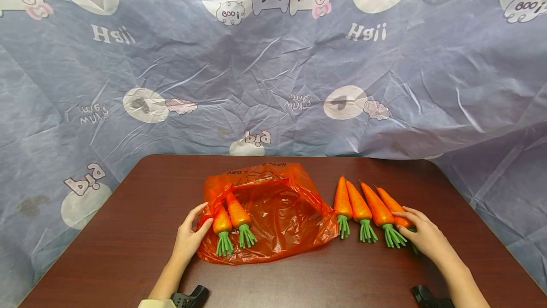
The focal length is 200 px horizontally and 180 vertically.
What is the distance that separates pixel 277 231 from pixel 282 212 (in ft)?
0.20

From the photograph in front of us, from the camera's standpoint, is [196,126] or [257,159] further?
[257,159]

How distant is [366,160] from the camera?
0.72 metres

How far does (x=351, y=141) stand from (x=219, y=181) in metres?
0.47

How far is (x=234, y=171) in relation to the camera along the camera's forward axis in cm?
58.3

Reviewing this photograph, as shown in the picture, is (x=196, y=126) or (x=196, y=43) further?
(x=196, y=126)

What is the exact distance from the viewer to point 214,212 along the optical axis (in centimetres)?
46.9

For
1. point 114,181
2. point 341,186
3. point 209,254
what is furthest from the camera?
point 114,181

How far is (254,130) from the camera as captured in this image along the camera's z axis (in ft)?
2.34

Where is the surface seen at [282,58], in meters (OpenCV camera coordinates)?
(0.038, -0.284, 0.539)

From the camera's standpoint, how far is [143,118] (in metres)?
0.67

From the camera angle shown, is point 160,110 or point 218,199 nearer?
point 218,199

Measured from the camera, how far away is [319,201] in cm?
45.1

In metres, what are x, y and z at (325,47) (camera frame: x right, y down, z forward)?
(0.150, -0.308, 0.525)

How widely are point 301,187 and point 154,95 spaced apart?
0.53 m

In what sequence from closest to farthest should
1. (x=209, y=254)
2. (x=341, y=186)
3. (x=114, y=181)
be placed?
(x=209, y=254)
(x=341, y=186)
(x=114, y=181)

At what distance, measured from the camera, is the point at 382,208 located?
488mm

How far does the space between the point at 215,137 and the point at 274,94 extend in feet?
0.91

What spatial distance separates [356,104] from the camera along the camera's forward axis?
636 mm

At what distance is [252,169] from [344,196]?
0.26 metres

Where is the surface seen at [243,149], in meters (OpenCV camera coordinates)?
(-0.095, -0.019, 0.784)

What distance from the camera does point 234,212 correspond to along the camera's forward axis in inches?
19.47

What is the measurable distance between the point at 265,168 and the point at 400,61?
0.47m
